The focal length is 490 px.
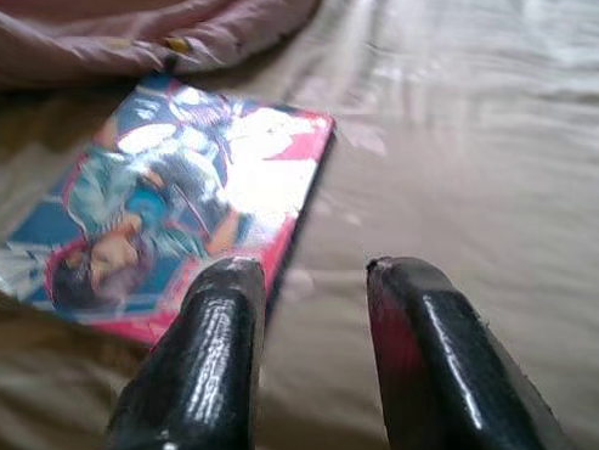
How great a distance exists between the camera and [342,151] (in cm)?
36.7

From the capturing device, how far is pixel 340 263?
29.7cm

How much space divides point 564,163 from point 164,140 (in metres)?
0.299

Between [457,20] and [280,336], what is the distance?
40.7cm

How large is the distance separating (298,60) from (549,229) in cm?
25.6

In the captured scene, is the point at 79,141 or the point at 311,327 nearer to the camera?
the point at 311,327

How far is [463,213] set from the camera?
32.9 cm

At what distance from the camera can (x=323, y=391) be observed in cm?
25.0

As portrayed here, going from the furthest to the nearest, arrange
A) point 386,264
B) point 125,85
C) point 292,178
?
1. point 125,85
2. point 292,178
3. point 386,264

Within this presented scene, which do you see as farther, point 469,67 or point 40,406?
point 469,67

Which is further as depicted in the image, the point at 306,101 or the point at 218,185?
the point at 306,101

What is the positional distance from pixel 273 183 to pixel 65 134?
0.529 ft

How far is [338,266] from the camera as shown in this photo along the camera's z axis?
29.5 cm

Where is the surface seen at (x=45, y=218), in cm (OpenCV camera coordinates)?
(-15.2, -0.4, 28.9)

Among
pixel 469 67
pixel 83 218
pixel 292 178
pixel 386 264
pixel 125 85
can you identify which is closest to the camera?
pixel 386 264

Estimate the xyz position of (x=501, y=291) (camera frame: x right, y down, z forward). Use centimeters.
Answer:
(12.0, 4.0, 28.7)

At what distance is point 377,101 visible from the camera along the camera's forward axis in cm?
41.1

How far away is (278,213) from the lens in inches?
12.37

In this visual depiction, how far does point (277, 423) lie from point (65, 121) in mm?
271

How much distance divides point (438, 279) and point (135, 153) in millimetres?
294

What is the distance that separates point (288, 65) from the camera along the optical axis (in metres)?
0.436

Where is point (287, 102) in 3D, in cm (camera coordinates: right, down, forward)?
(-1.1, -10.1, 40.5)

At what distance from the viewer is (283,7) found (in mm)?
449
